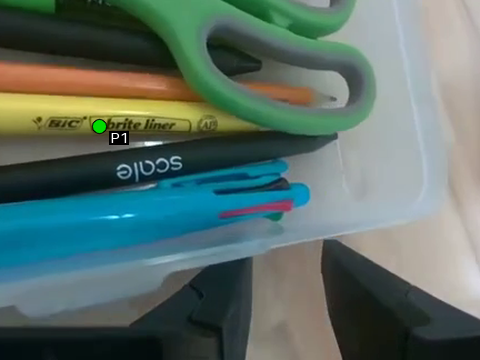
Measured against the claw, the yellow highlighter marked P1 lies left.
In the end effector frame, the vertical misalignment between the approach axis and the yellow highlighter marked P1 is 4 cm up.
